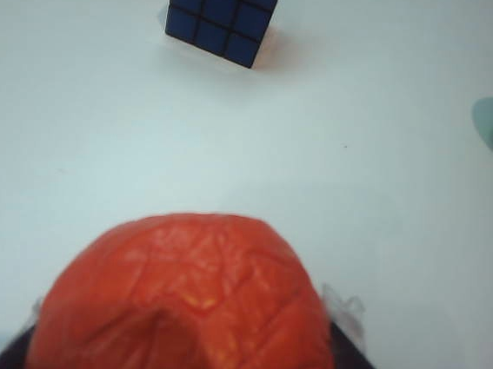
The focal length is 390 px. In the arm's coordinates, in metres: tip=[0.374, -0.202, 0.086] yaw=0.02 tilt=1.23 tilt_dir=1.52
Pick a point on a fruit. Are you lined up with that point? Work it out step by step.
Fruit: pixel (181, 271)
Spot straight below the gripper: (183, 334)
Offset right in the image ≈ -0.004 m
Offset up in the image ≈ 0.005 m
Image right, in the arm's axes = (cos(yaw), sin(yaw)) = (cos(0.02), sin(0.02)) = (1.000, 0.020)
Image up, in the arm's axes = (-sin(yaw), cos(yaw)) = (-0.020, 1.000)
Move = offset right · image right + offset up · image up = -0.004 · (1.000, 0.020) + 0.005 · (-0.020, 1.000) = (-0.004, 0.005) m
Target = tip + move = (0.374, -0.202) + (-0.004, 0.005) = (0.370, -0.197) m
Distance to move = √((-0.004)² + 0.005²) = 0.006 m
Lined up (within 0.02 m)? 0.006 < 0.02, so yes
